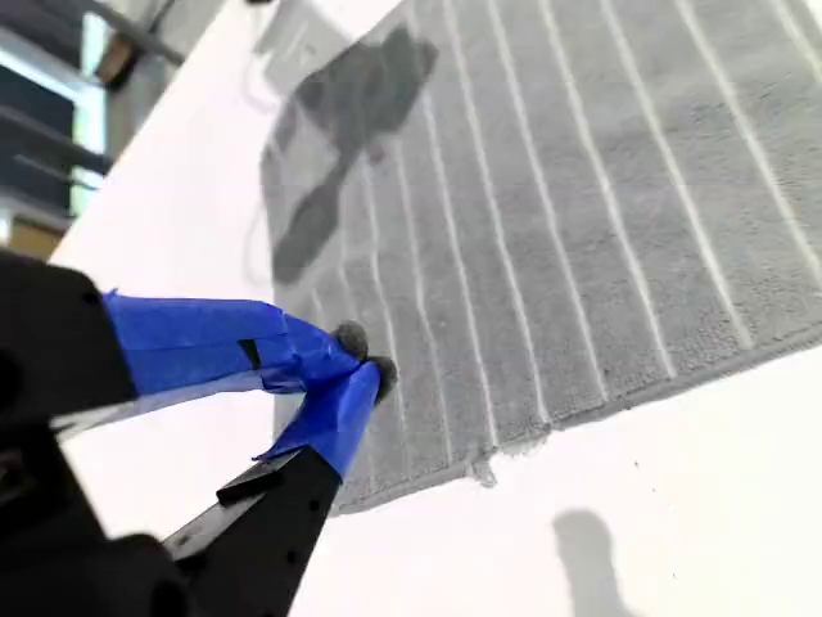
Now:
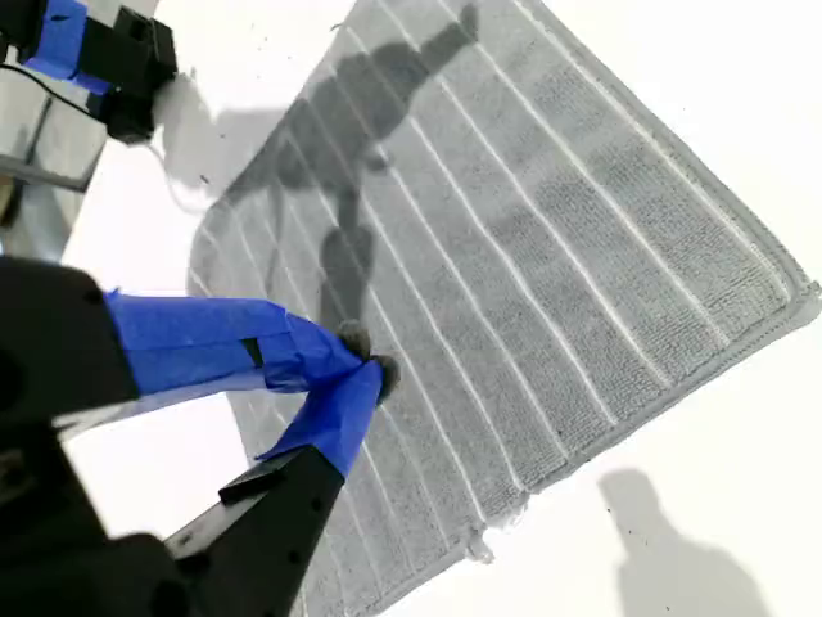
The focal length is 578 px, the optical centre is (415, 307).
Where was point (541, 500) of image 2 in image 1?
[563, 437]
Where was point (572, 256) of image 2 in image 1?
[682, 187]
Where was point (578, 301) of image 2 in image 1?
[673, 238]
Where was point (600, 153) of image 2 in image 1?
[754, 77]
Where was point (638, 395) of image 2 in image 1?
[711, 350]
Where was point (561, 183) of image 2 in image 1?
[697, 104]
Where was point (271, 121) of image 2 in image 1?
out of view
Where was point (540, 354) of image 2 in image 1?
[609, 288]
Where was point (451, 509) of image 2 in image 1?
[464, 425]
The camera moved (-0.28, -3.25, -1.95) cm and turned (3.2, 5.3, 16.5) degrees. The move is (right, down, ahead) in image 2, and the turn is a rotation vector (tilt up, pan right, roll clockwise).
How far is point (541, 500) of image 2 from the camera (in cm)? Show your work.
Match in image 1: (563, 437)
Lens distortion: small
Without the rotation = (563, 437) rotated by (-3.2, -5.3, -16.5) degrees = (544, 428)
Parallax in y = 428 - 500 = -72 px
Pixels from centre = 428 - 307 = 121 px
Depth = (focal length · move down - pixels from centre · move ahead) / parallax = (578 · (-3.25) - 121 · (-1.95)) / (-72) = (-1878.5 - (-235.95)) / (-72) = -1642.55 / (-72) = 22.8 cm
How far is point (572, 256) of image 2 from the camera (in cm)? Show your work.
Match in image 1: (682, 187)
Lens distortion: small
Without the rotation = (682, 187) rotated by (-3.2, -5.3, -16.5) degrees = (580, 164)
Parallax in y = 164 - 256 = -92 px
Pixels from centre = 164 - 307 = -143 px
Depth = (focal length · move down - pixels from centre · move ahead) / parallax = (578 · (-3.25) - (-143) · (-1.95)) / (-92) = (-1878.5 - 278.85) / (-92) = -2157.35 / (-92) = 23.4 cm
